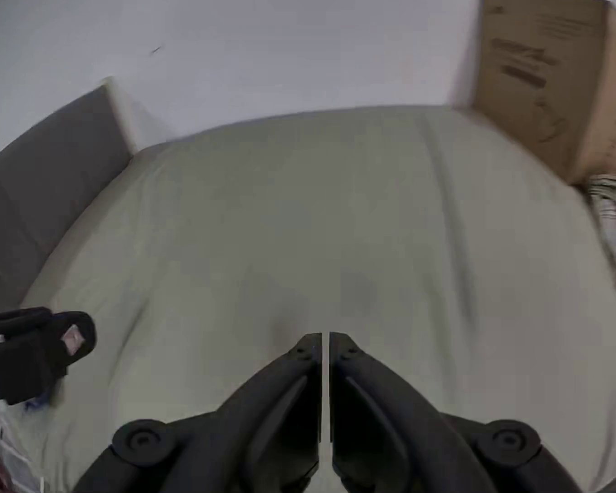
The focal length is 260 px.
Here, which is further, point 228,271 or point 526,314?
point 228,271

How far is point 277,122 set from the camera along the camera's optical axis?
2.737 feet

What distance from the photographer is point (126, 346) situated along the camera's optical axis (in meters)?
0.307

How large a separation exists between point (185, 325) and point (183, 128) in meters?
0.943

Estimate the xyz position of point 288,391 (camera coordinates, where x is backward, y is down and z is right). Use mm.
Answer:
(-74, 46, -7)

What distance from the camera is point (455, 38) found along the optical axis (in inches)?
25.42

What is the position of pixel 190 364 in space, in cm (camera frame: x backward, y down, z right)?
(-28.6, 15.0, -14.9)

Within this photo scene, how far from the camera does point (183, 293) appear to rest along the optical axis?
368 millimetres

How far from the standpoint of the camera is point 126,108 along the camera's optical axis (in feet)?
2.800

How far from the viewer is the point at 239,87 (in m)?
0.838

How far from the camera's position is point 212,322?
0.327m

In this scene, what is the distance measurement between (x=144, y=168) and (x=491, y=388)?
105.3 centimetres

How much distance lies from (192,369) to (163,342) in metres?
0.066

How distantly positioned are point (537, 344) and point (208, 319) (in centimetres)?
43.5

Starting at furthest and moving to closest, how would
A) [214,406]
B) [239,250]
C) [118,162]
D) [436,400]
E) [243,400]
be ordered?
[118,162]
[239,250]
[214,406]
[436,400]
[243,400]

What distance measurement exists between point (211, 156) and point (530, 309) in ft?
2.717

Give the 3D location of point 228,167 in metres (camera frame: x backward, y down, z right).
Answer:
(-0.634, -0.204, -0.209)

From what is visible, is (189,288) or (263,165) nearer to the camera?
(189,288)

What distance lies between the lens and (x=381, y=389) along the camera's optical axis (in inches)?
2.67

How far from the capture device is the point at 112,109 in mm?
790

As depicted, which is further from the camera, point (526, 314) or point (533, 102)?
point (533, 102)

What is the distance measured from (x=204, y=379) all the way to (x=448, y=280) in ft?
1.107

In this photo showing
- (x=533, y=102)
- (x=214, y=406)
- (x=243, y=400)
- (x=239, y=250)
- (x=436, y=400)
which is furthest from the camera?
(x=533, y=102)
